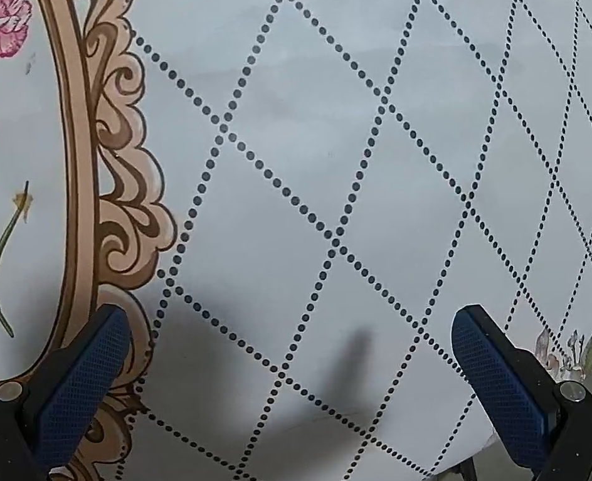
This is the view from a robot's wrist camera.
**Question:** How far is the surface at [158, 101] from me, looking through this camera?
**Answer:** 5.5 inches or so.

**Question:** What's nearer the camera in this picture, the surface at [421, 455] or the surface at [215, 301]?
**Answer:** The surface at [215, 301] sits closer.

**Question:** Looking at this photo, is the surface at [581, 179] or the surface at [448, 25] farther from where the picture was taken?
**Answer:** The surface at [581, 179] is farther.

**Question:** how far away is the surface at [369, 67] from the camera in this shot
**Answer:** It's 6.1 inches away.

